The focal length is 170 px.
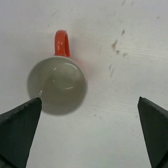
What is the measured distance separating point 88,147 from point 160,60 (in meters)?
0.23

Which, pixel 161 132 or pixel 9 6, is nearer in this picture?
pixel 161 132

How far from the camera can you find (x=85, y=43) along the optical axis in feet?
1.01

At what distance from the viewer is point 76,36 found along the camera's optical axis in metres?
0.31

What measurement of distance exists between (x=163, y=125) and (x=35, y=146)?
316 millimetres

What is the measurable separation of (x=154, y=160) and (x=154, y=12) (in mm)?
273

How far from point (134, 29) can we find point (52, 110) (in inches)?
8.09

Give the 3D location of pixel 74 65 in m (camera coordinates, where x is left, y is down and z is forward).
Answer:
(0.016, -0.032, 0.293)

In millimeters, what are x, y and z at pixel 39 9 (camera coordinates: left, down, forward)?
(80, -133, 299)

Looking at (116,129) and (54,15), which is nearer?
(54,15)

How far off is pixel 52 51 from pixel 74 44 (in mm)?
42

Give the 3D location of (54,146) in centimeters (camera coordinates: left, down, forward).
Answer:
(6.1, 13.0, 35.2)

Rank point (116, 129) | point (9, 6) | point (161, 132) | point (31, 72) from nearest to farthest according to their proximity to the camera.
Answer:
point (161, 132) < point (31, 72) < point (9, 6) < point (116, 129)

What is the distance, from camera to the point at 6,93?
332mm

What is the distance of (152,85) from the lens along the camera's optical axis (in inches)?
12.60

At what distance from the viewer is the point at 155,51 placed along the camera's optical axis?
30.6 centimetres

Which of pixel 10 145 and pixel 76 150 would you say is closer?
pixel 10 145

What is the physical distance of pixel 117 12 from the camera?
29.5cm

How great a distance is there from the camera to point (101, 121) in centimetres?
33.8

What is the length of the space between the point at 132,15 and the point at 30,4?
0.605 ft

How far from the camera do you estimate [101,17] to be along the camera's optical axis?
0.30 meters

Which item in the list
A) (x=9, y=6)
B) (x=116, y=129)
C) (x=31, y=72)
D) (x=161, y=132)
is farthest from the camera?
(x=116, y=129)

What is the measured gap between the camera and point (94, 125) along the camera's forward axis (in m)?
0.34
